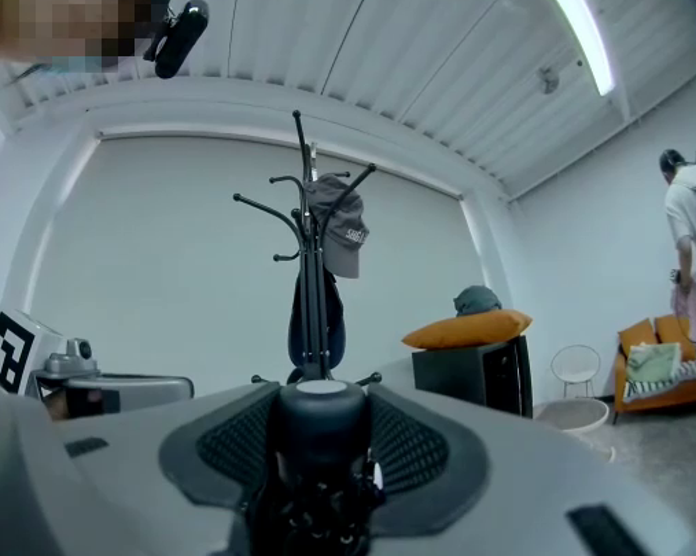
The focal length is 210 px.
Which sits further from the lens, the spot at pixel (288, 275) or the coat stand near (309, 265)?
The spot at pixel (288, 275)
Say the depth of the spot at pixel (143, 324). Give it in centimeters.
About 69.8 centimeters
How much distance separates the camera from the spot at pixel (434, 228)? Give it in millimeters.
About 1801 millimeters
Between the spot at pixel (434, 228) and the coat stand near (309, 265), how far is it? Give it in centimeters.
About 163.3 centimeters
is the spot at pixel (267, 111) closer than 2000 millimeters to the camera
Yes
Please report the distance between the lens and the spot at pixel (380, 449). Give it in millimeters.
About 77 millimeters
